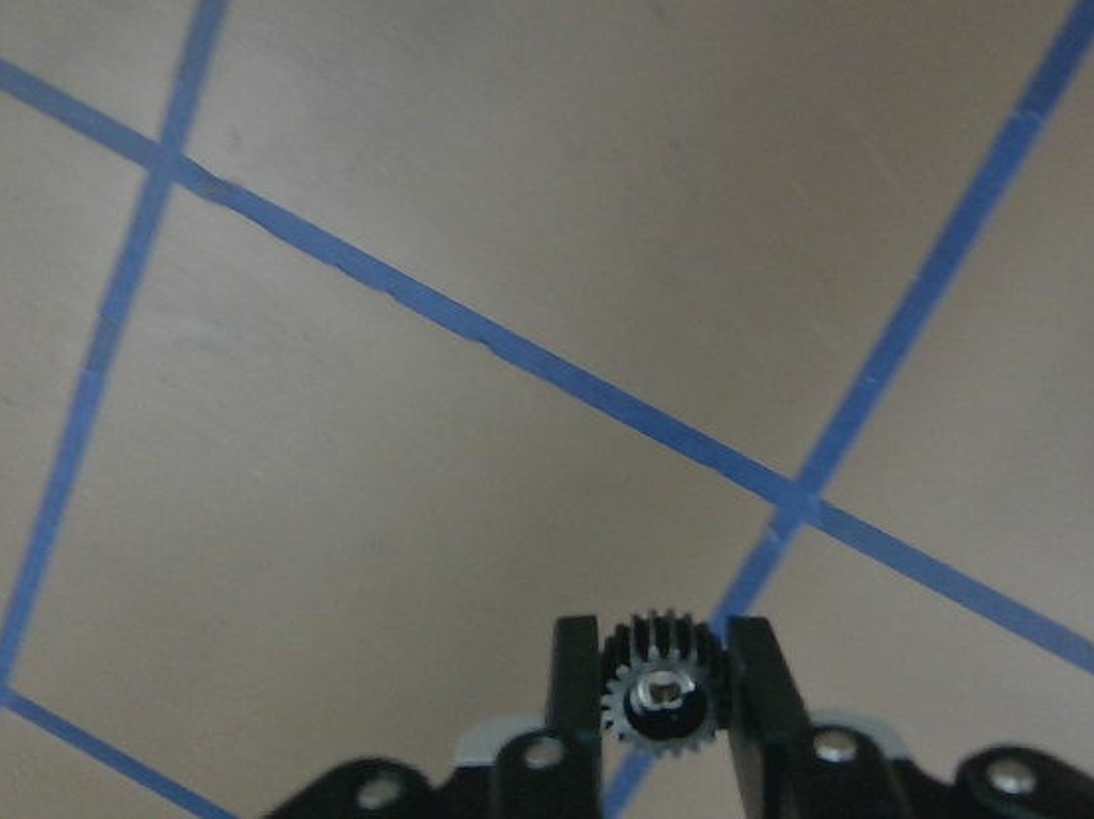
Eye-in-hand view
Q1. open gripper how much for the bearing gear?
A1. About 17 mm.

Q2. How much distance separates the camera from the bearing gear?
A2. Approximately 142 mm.

